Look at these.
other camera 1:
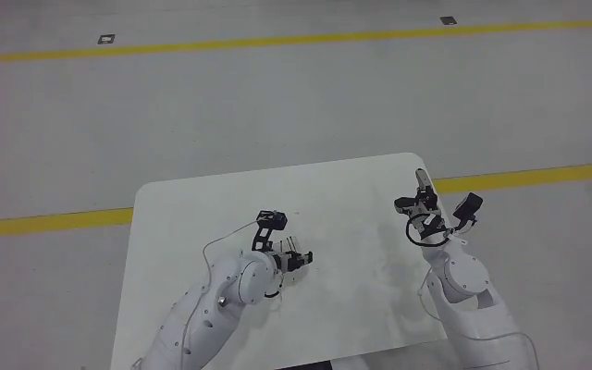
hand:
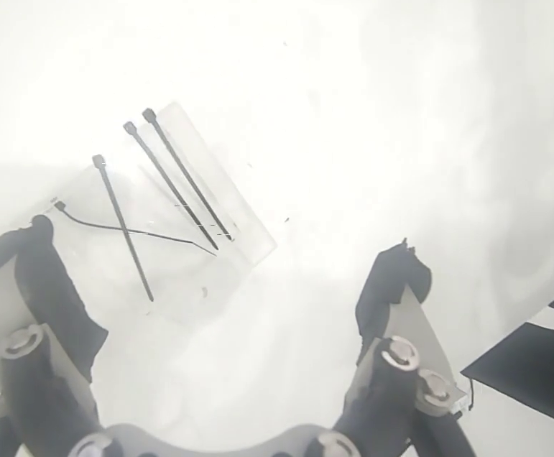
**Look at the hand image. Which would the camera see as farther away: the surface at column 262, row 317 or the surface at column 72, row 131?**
surface at column 262, row 317

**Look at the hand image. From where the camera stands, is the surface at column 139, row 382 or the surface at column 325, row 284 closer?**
surface at column 139, row 382

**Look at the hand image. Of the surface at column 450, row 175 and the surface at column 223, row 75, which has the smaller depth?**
surface at column 223, row 75

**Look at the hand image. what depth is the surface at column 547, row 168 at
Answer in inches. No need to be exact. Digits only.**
14

